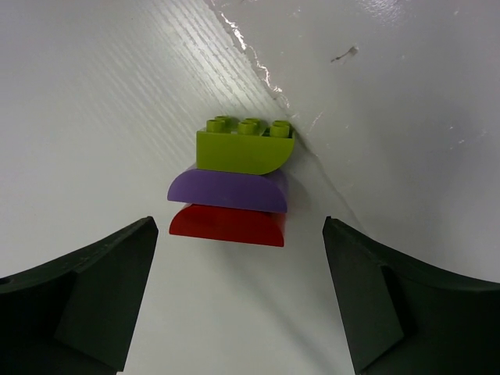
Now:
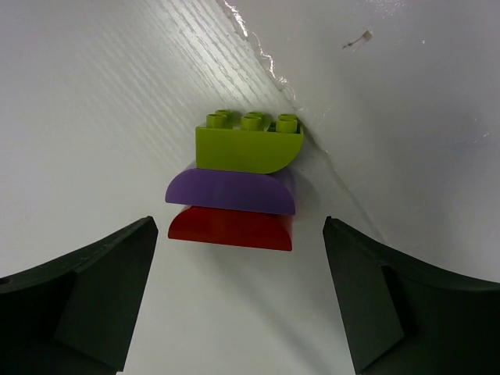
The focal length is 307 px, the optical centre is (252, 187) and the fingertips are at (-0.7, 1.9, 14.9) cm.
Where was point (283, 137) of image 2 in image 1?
[276, 141]
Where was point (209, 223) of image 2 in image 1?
[208, 220]
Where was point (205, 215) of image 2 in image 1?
[205, 212]
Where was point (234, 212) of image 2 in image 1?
[231, 209]
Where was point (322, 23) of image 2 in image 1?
[313, 38]
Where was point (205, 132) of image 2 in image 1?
[205, 136]
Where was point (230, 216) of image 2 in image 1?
[228, 214]
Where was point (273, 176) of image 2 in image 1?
[266, 177]
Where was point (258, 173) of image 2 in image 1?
[253, 173]
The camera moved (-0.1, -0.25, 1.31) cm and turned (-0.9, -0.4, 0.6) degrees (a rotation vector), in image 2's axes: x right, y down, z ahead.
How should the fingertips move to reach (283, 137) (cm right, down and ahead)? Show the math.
Match in image 1: (276, 141)
Lens distortion: small
Without the rotation = (276, 141) rotated by (0.9, 0.4, -0.6) degrees = (278, 136)
Shift in x = 278 - 283 = -5 px, too small to triangulate
Estimated depth: about 13.3 cm
Right of the camera = (x - centre x) * depth / focal length = (283 - 252) * 13.3 / 307 = 1.3 cm
Down from the camera = (y - centre y) * depth / focal length = (137 - 187) * 13.3 / 307 = -2.2 cm
From the fingertips = (right, down, depth) - fingertips = (1.3, -2.2, 13.3) - (-0.7, 1.9, 14.9) = (2.0, -4.1, -1.6) cm
If I closed now, would that point be between the fingertips? no
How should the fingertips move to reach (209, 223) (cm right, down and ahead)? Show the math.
Match in image 1: (208, 220)
Lens distortion: small
Without the rotation = (208, 220) rotated by (0.9, 0.4, -0.6) degrees = (211, 216)
Shift in y = 216 - 223 = -7 px, too small to triangulate
Estimated depth: about 15.0 cm
Right of the camera = (x - centre x) * depth / focal length = (209 - 252) * 15.0 / 307 = -2.1 cm
Down from the camera = (y - centre y) * depth / focal length = (223 - 187) * 15.0 / 307 = 1.8 cm
From the fingertips = (right, down, depth) - fingertips = (-2.1, 1.8, 15.0) - (-0.7, 1.9, 14.9) = (-1.4, -0.1, 0.1) cm
If I closed now, would that point be between the fingertips? yes
